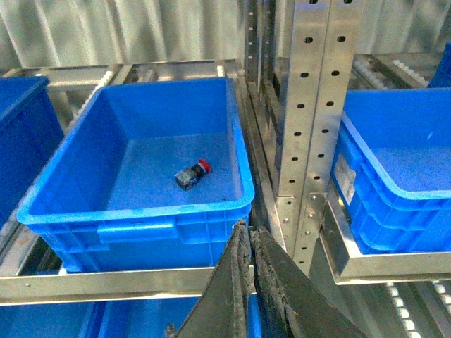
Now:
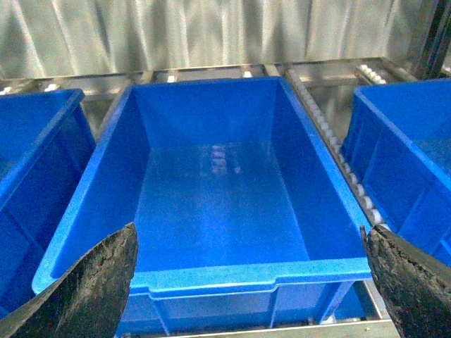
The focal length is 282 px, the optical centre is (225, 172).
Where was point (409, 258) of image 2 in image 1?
on the gripper
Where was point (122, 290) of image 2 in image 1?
on the gripper
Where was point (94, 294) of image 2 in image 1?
on the gripper
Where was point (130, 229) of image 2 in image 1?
on the gripper
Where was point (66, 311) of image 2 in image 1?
on the gripper
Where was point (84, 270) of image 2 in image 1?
on the gripper
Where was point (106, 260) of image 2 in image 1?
on the gripper
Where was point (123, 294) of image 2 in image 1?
on the gripper
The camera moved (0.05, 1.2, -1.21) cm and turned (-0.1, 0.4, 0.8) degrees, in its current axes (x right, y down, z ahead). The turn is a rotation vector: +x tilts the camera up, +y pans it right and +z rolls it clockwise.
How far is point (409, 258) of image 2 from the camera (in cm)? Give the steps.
In image 1: it moves with the camera, so can't triangulate
Depth by eye ≈ 7.7 cm
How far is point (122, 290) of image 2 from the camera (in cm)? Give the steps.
In image 1: it moves with the camera, so can't triangulate
Depth by eye ≈ 9.0 cm
